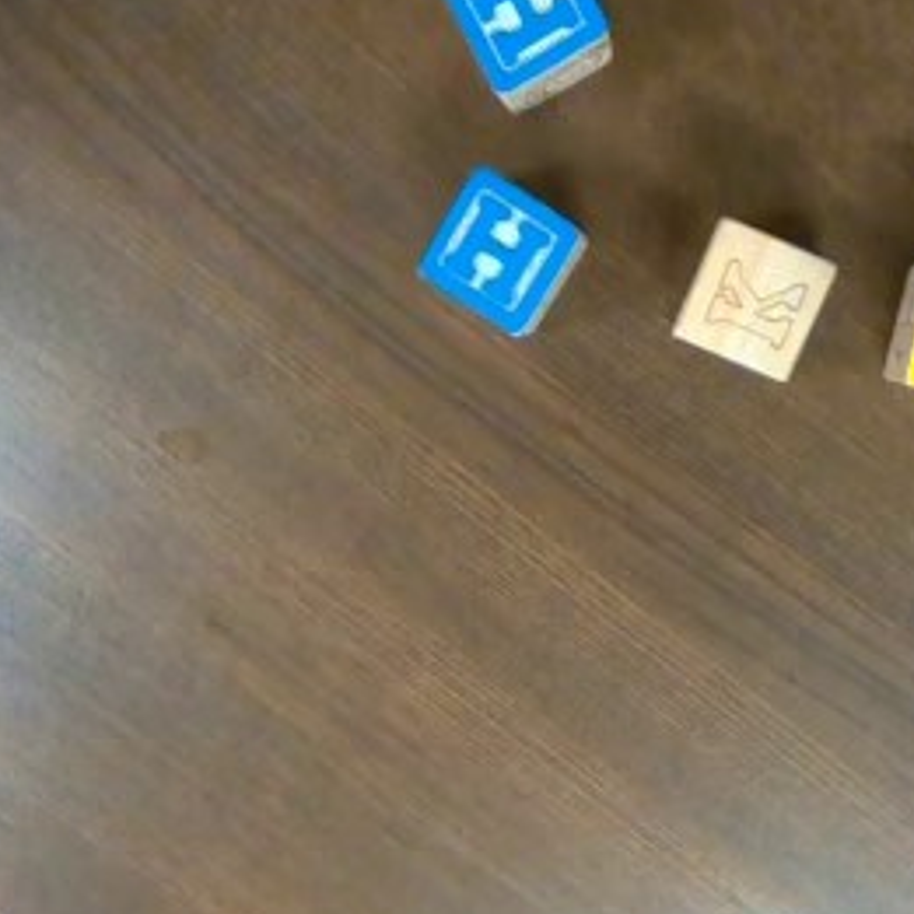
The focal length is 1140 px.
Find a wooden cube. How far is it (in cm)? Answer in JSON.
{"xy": [765, 281], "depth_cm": 27.5}
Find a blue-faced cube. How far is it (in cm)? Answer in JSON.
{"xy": [509, 246], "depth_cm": 27.9}
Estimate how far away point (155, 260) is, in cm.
31.6
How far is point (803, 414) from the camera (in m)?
0.31
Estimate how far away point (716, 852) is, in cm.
34.3
